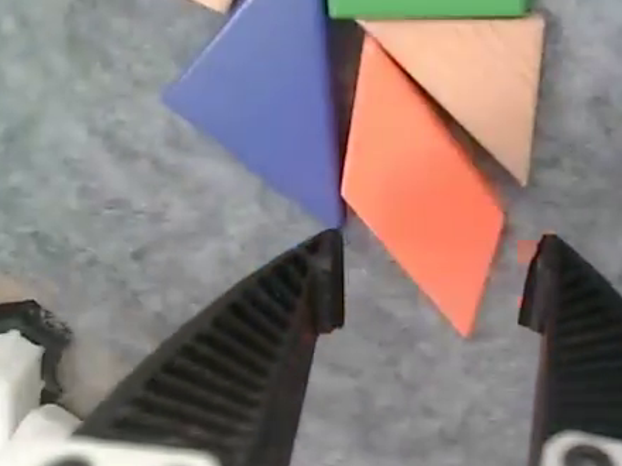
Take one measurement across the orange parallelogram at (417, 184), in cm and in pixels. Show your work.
Physical size ≈ 2.6 cm
Endpoints: (368, 227), (463, 147)
Size in the image = √((463 − 368)² + (227 − 147)²) = 124 px
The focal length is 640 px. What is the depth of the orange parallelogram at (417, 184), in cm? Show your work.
Distance = focal length × physical size / size in the image = 640 × 2.6 / 124 = 13.4 cm
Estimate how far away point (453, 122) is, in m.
0.129
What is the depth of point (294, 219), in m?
0.145
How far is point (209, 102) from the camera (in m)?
0.123
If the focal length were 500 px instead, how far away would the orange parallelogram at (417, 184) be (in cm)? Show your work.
Distance = focal length × physical size / size in the image = 500 × 2.6 / 124 = 10.5 cm
